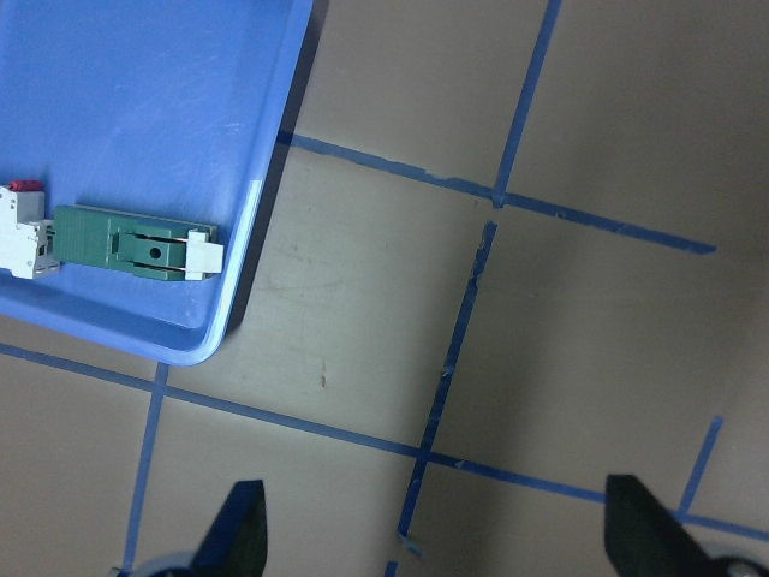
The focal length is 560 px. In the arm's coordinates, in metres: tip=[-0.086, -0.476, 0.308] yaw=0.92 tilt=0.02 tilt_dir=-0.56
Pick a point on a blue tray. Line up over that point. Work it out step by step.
Blue tray: pixel (142, 107)
Going straight down, the gripper lands at: (404, 308)
Gap right in the image ≈ -0.206 m
Gap up in the image ≈ 0.170 m
Image right, in the arm's axes = (cos(yaw), sin(yaw)) = (cos(0.92), sin(0.92)) = (0.606, 0.796)
Image up, in the arm's axes = (-sin(yaw), cos(yaw)) = (-0.796, 0.606)
Move = gap right × image right + gap up × image up = -0.206 × (0.606, 0.796) + 0.170 × (-0.796, 0.606) = (-0.260, -0.061) m
New position = tip + move = (-0.086, -0.476) + (-0.260, -0.061) = (-0.346, -0.537) m
Length of the move = √((-0.260)² + (-0.061)²) = 0.267 m
Lined up before the move (within 0.02 m)? 0.267 ≥ 0.02, so no
